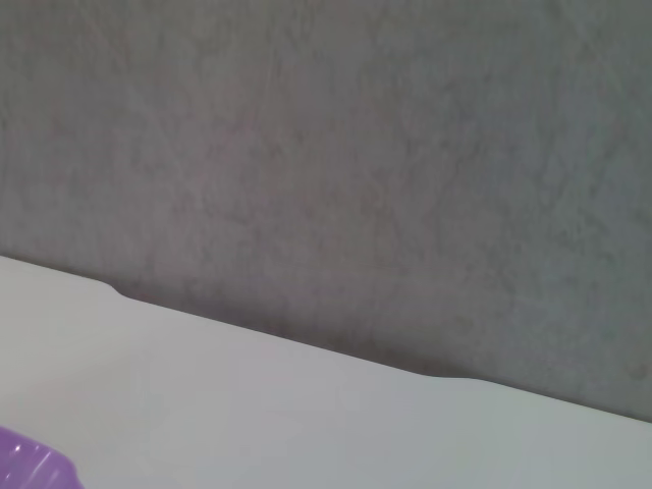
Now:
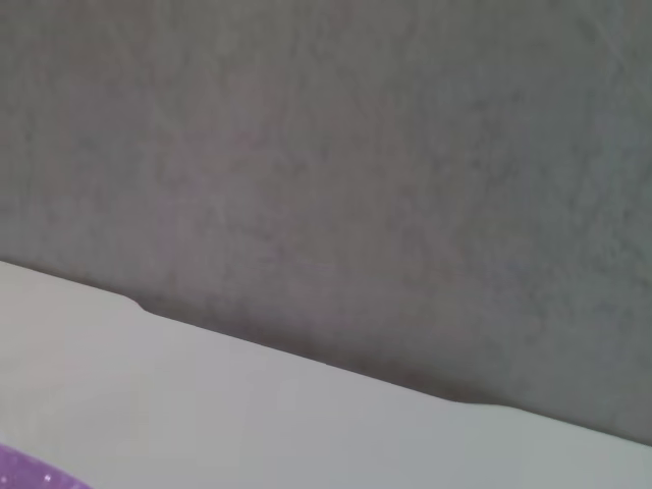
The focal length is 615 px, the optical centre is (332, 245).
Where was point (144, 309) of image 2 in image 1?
[120, 293]
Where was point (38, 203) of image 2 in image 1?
[12, 189]
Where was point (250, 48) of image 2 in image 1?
[223, 31]
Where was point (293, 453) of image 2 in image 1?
[271, 427]
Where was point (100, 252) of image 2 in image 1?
[76, 238]
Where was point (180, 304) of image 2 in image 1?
[158, 288]
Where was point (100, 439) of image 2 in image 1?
[79, 416]
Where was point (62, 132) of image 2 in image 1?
[36, 118]
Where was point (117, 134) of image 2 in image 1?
[92, 119]
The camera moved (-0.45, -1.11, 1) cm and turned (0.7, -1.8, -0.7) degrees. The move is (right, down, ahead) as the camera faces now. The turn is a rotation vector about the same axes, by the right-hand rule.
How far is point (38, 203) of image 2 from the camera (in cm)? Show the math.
Same point in image 1: (12, 189)
Lens distortion: small
With the camera's turn undone = (12, 189) rotated by (-0.7, 1.8, 0.7) degrees = (37, 194)
Disparity in y = 194 - 203 = -9 px, too small to triangulate
Depth ~ 72.1 cm
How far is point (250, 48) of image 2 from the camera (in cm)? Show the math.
Same point in image 1: (223, 31)
Lens distortion: small
With the camera's turn undone = (223, 31) rotated by (-0.7, 1.8, 0.7) degrees = (246, 39)
Disparity in y = 39 - 48 = -9 px, too small to triangulate
Depth ~ 57.9 cm
